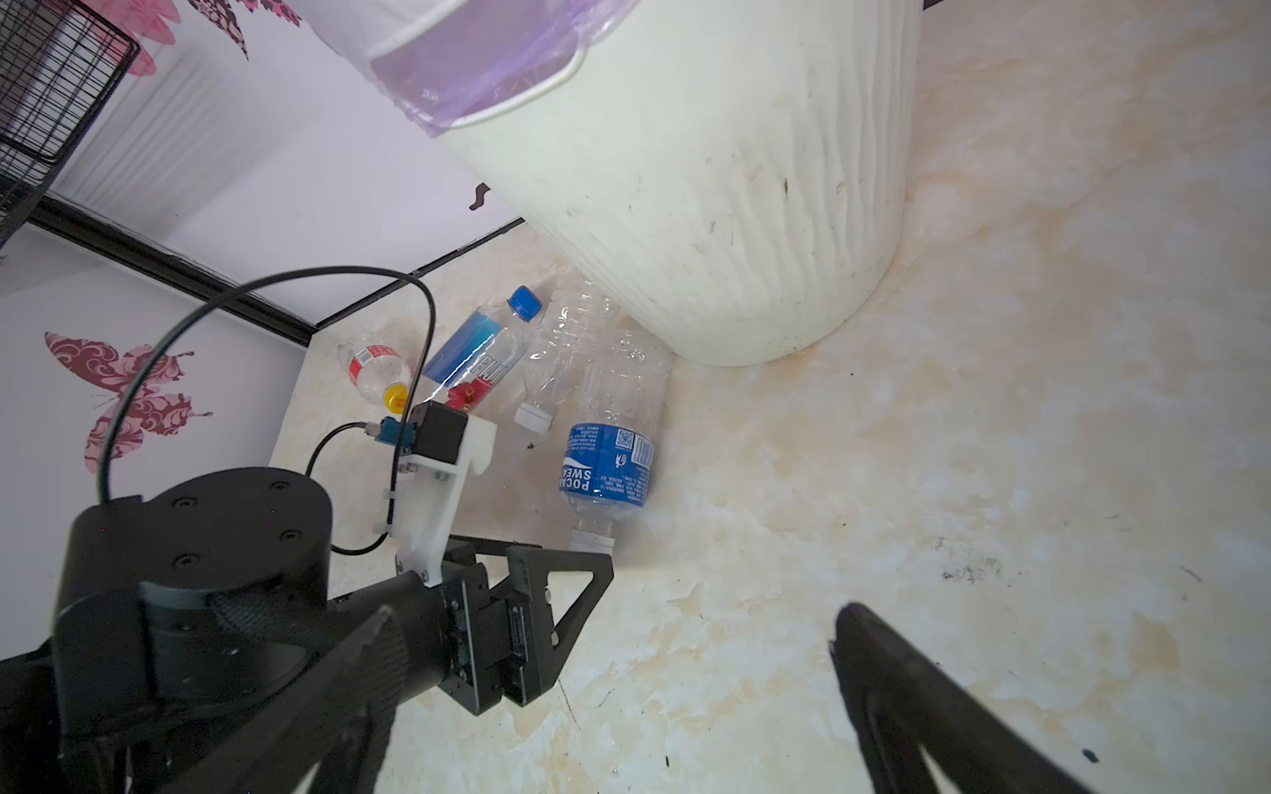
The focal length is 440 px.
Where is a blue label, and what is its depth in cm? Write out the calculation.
Pixel: (604, 468)
Opposite edges: (565, 457), (650, 470)
Apparent span = sqrt((650 - 565)**2 + (470 - 457)**2) = 86 px
Physical span ~ 6.1 cm
Distance from the camera = focal length * physical span / apparent span = 440 * 6.1 / 86 = 31.2 cm
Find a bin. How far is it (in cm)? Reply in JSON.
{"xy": [722, 206], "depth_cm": 19.6}
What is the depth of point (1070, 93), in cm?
29.6
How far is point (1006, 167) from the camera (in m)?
0.299
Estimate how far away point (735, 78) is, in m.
0.150
